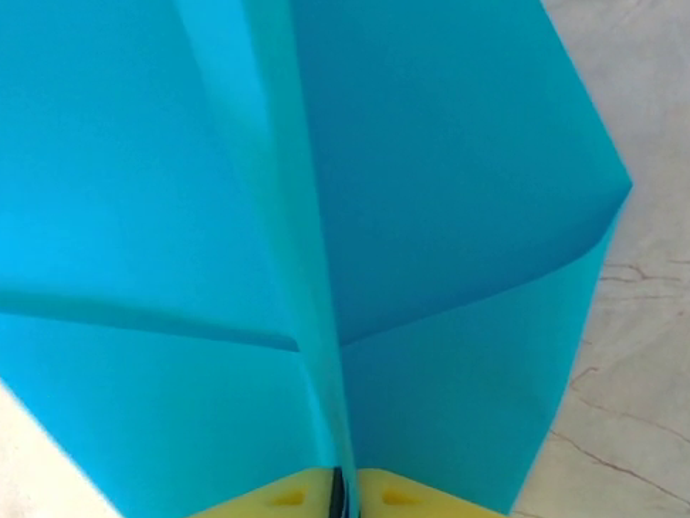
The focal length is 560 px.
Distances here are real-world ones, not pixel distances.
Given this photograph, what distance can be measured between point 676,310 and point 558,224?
19 millimetres

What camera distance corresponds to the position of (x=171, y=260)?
98 mm

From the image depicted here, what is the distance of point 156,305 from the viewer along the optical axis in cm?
10.1

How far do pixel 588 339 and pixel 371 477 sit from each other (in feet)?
0.124

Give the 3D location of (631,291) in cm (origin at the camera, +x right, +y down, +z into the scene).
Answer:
(4.0, 0.5, 7.8)

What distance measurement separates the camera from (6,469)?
137mm

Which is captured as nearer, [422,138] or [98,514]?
[422,138]

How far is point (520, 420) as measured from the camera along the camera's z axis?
87mm

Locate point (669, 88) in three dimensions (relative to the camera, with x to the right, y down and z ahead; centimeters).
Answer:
(4.1, -2.1, 7.1)

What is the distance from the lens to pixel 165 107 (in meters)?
0.092

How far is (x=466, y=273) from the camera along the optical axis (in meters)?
0.084

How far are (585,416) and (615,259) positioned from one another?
0.081 ft

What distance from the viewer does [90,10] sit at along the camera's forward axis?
0.093m

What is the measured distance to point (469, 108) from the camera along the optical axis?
78 mm

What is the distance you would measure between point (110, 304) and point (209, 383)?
0.080 ft

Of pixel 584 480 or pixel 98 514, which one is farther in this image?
pixel 98 514

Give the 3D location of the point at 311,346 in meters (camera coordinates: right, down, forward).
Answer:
(-0.006, 0.015, 0.093)

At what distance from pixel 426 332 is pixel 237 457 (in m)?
0.046

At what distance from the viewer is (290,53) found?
8.3cm
